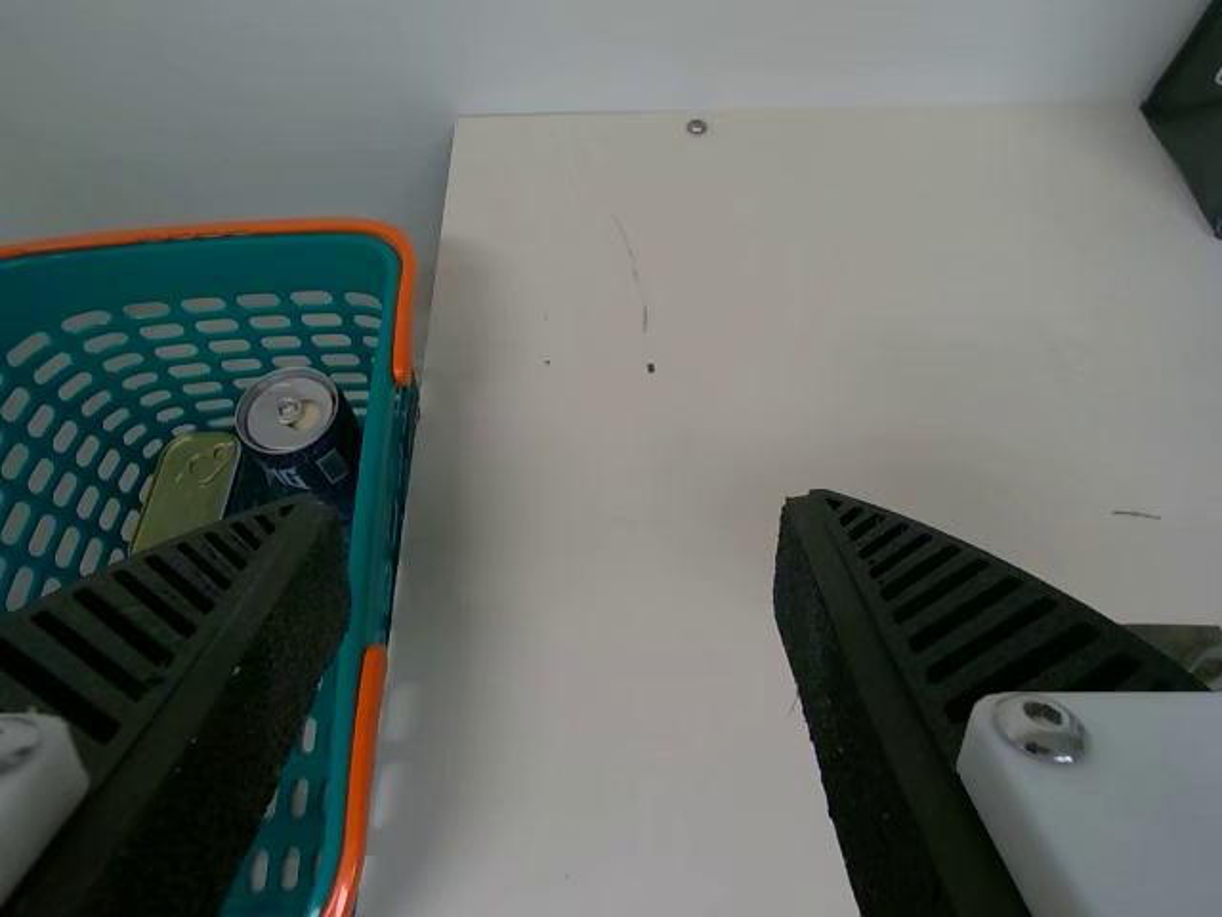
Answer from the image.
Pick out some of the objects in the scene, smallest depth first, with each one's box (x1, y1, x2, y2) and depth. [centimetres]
dark blue soda can: [235, 367, 361, 533]; 39.0 cm
teal plastic basket: [0, 220, 416, 917]; 47.1 cm
gold tin can: [130, 432, 241, 554]; 49.8 cm

